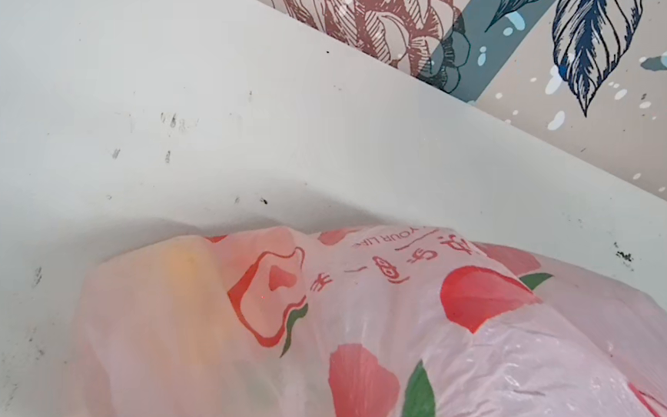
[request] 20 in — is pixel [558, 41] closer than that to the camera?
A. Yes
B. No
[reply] B. No
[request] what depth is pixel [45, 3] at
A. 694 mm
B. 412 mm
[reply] B. 412 mm
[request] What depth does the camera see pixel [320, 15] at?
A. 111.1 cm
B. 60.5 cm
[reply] B. 60.5 cm
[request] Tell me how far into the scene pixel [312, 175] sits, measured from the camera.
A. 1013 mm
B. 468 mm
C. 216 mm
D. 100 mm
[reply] B. 468 mm
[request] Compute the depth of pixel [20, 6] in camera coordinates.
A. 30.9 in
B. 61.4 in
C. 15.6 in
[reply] C. 15.6 in
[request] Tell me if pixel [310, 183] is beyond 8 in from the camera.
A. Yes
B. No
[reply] A. Yes
